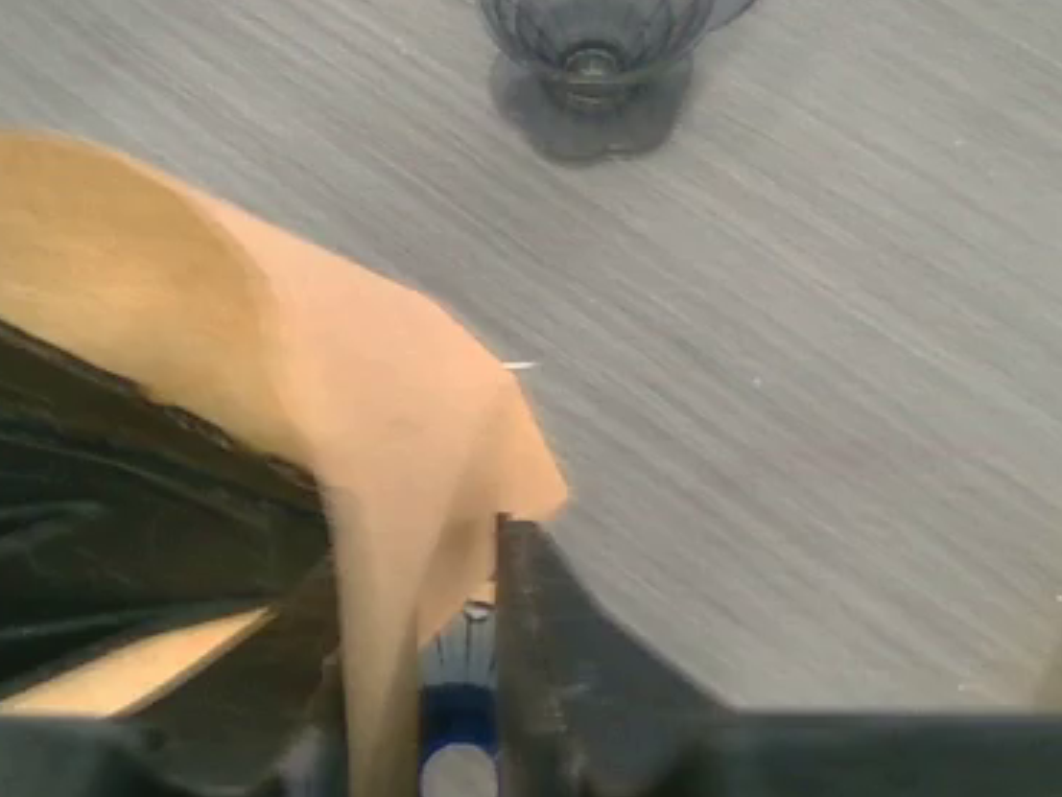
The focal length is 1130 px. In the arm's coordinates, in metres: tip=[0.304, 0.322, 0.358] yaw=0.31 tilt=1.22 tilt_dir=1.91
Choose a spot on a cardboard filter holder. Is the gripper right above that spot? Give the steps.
Cardboard filter holder: at (228, 317)
Where the gripper would land: (531, 728)
Error right in the image ≈ -0.019 m
Error up in the image ≈ 0.016 m
Image right, in the arm's axes = (cos(yaw), sin(yaw)) = (cos(0.31), sin(0.31)) = (0.952, 0.305)
Image up, in the arm's axes = (-sin(yaw), cos(yaw)) = (-0.305, 0.952)
Move = error right × image right + error up × image up = -0.019 × (0.952, 0.305) + 0.016 × (-0.305, 0.952) = (-0.023, 0.009) m
Target = tip + move = (0.304, 0.322) + (-0.023, 0.009) = (0.281, 0.331) m
Distance to move = √((-0.023)² + 0.009²) = 0.025 m
Lined up (within 0.02 m)? 0.025 ≥ 0.02, so no
